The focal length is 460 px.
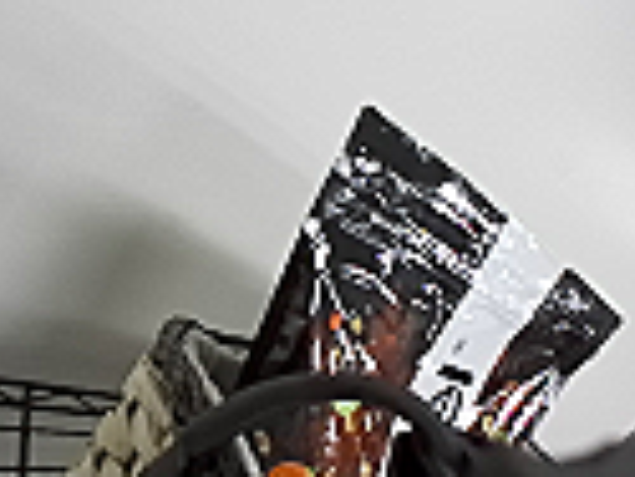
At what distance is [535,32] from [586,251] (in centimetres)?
38.3

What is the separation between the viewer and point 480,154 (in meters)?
0.501

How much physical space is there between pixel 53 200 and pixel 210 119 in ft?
0.414

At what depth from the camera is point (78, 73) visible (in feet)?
0.994

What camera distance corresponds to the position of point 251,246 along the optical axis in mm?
436

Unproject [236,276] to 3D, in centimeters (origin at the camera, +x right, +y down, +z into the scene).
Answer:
(-7.8, 3.7, 44.6)

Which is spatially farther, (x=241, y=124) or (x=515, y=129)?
(x=515, y=129)

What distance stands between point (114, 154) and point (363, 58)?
21.2 centimetres

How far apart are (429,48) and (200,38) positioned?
0.204 metres

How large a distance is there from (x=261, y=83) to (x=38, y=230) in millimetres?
197

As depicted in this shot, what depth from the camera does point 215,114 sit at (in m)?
0.356

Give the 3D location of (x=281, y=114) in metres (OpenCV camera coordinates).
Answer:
(-0.029, -0.103, 0.381)

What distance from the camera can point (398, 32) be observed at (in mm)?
390

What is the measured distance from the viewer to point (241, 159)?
0.386m

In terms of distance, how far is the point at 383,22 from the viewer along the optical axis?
37.9cm

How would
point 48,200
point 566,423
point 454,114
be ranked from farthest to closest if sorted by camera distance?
point 566,423, point 454,114, point 48,200

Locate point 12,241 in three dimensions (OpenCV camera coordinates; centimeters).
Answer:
(-21.7, 0.2, 33.8)

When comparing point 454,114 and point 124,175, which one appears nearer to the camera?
point 124,175

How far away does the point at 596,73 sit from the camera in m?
0.512

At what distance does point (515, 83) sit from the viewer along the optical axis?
18.51 inches

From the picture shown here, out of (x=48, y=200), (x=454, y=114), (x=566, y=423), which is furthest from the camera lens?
(x=566, y=423)

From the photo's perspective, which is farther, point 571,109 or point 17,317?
point 571,109

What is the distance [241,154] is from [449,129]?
22.2 centimetres
